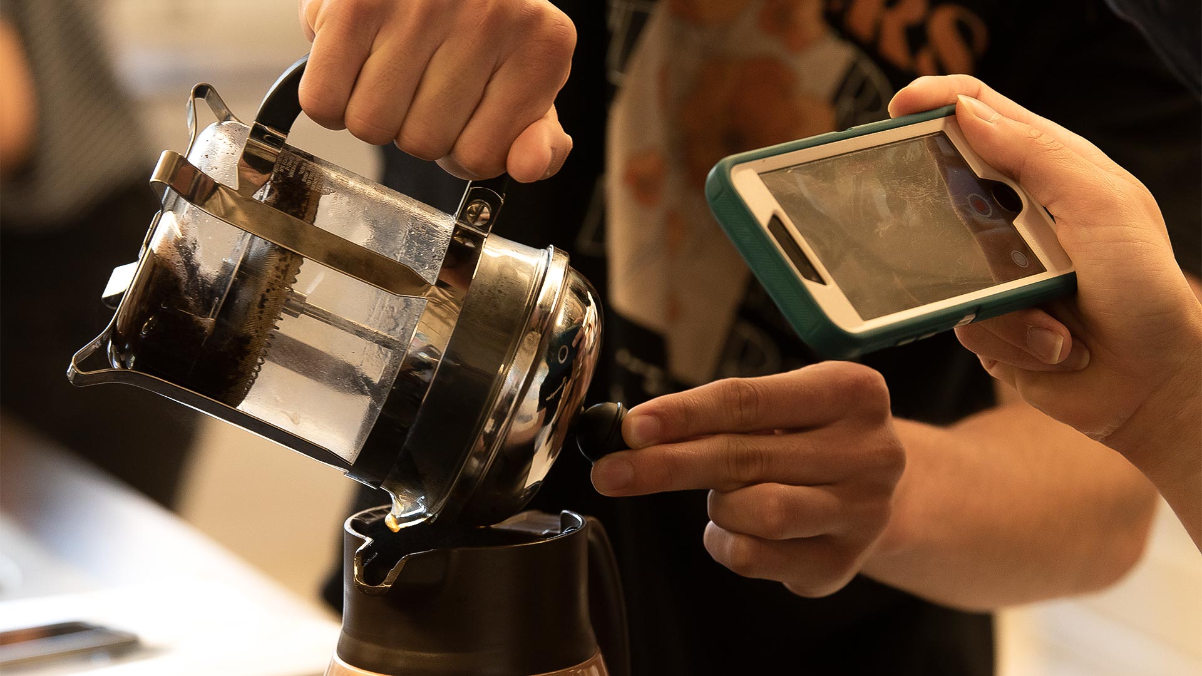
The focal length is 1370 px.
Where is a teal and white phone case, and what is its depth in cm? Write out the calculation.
Pixel: (886, 232)
Edges: (709, 203), (1070, 261)
Apparent size = √((1070 - 709)² + (261 - 203)²) = 366 px
Physical size ≈ 13.8 cm
Depth = focal length × physical size / apparent size = 1370 × 13.8 / 366 = 51.7 cm
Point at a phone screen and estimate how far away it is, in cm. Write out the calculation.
Pixel: (904, 223)
Edges: (765, 184), (1041, 263)
Apparent size = √((1041 - 765)² + (263 - 184)²) = 287 px
Physical size ≈ 11.0 cm
Depth = focal length × physical size / apparent size = 1370 × 11.0 / 287 = 52.5 cm
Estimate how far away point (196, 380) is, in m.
0.513
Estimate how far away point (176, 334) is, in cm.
50.7
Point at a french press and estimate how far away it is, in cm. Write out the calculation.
Pixel: (351, 319)
Edges: (154, 228), (568, 420)
Apparent size = √((568 - 154)² + (420 - 228)²) = 456 px
Physical size ≈ 17.4 cm
Depth = focal length × physical size / apparent size = 1370 × 17.4 / 456 = 52.3 cm
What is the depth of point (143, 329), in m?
0.506
